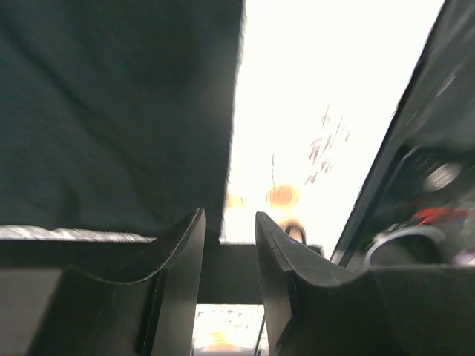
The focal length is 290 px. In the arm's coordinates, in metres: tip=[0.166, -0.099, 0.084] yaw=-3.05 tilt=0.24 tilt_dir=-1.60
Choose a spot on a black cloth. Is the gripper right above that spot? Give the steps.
Black cloth: at (117, 87)
Where the gripper would land: (227, 149)
Offset right in the picture ≈ -0.065 m
Offset up in the picture ≈ 0.045 m
Picture right, in the arm's axes = (cos(yaw), sin(yaw)) = (cos(-3.05), sin(-3.05)) = (-0.996, -0.091)
Picture up, in the arm's axes = (-sin(yaw), cos(yaw)) = (0.091, -0.996)
Move = offset right × picture right + offset up × picture up = -0.065 × (-0.996, -0.091) + 0.045 × (0.091, -0.996) = (0.069, -0.039) m
Goal = tip + move = (0.166, -0.099) + (0.069, -0.039) = (0.235, -0.138) m
Distance to move = √(0.069² + (-0.039)²) = 0.079 m
Lined up (within 0.02 m)? 0.079 ≥ 0.02, so no
